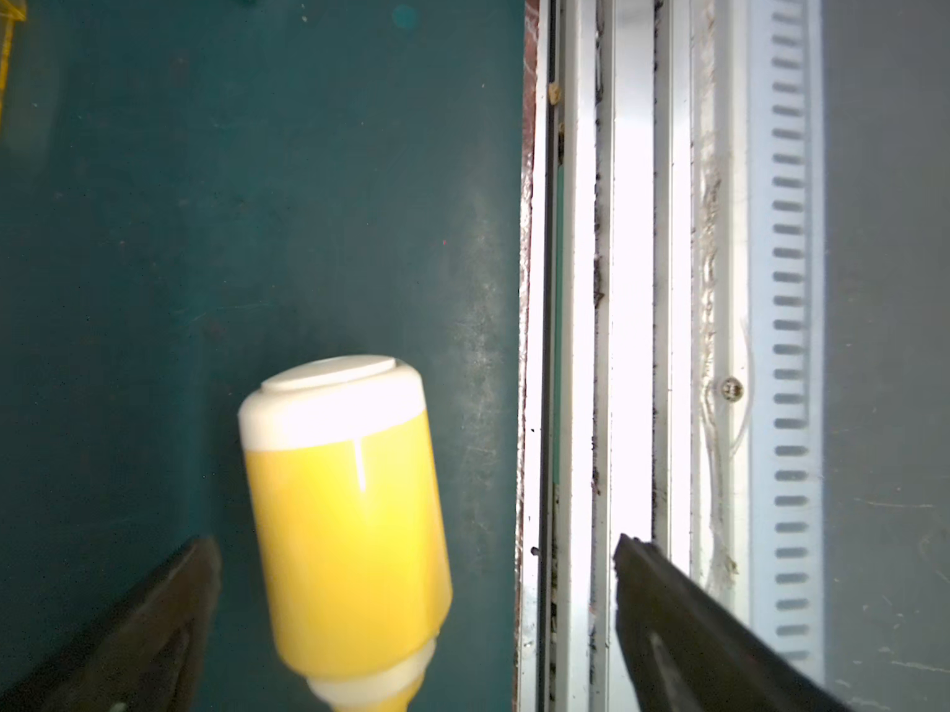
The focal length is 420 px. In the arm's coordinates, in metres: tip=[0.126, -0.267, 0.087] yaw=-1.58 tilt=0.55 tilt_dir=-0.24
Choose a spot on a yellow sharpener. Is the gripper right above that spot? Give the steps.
Yellow sharpener: at (347, 516)
Where the gripper would land: (419, 557)
Error right in the image ≈ -0.016 m
Error up in the image ≈ 0.012 m
Image right, in the arm's axes = (cos(yaw), sin(yaw)) = (cos(-1.58), sin(-1.58)) = (-0.009, -1.000)
Image up, in the arm's axes = (-sin(yaw), cos(yaw)) = (1.000, -0.009)
Move = error right · image right + error up · image up = -0.016 · (-0.009, -1.000) + 0.012 · (1.000, -0.009) = (0.012, 0.016) m
New position = tip + move = (0.126, -0.267) + (0.012, 0.016) = (0.138, -0.251) m
Distance to move = √(0.012² + 0.016²) = 0.02000 m
Lined up (within 0.02 m)? 0.02000 ≥ 0.02, so no
